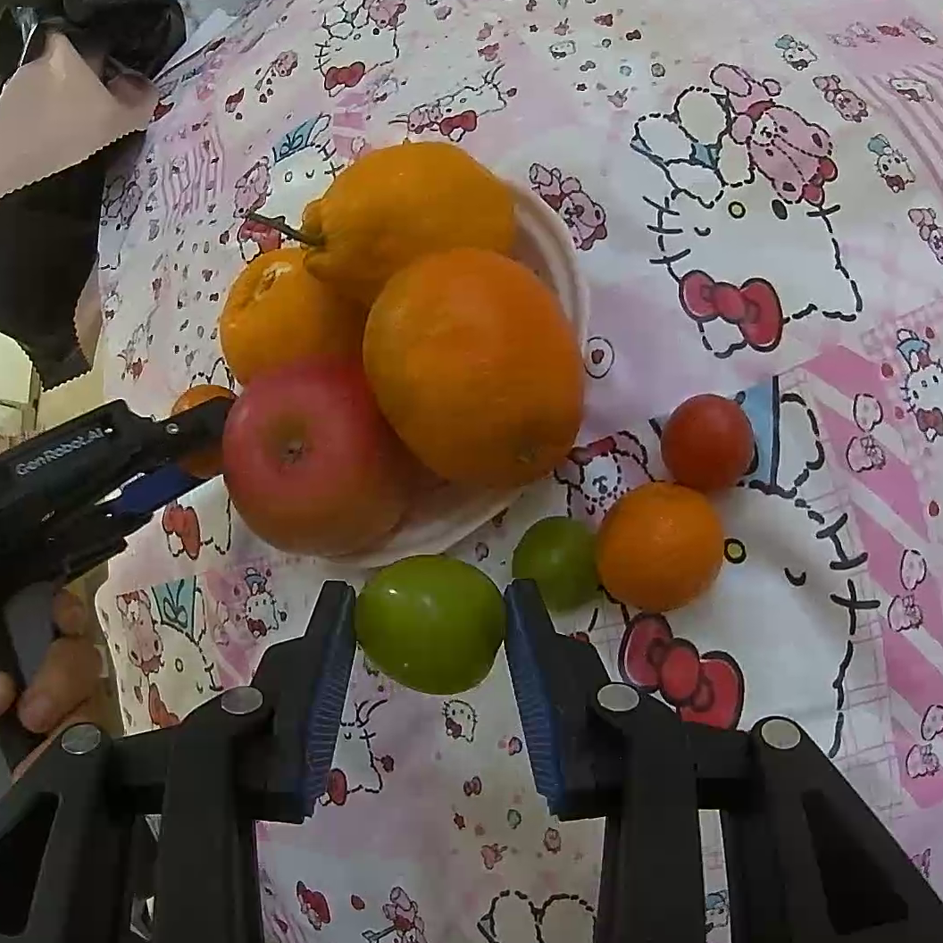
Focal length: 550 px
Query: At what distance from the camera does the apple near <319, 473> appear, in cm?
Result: about 19.0 centimeters
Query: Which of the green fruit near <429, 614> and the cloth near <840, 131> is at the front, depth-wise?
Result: the green fruit
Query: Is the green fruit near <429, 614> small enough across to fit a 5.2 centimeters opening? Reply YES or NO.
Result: YES
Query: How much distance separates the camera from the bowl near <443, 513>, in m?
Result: about 0.217 meters
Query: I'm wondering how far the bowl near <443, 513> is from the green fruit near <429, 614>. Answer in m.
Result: about 0.110 meters
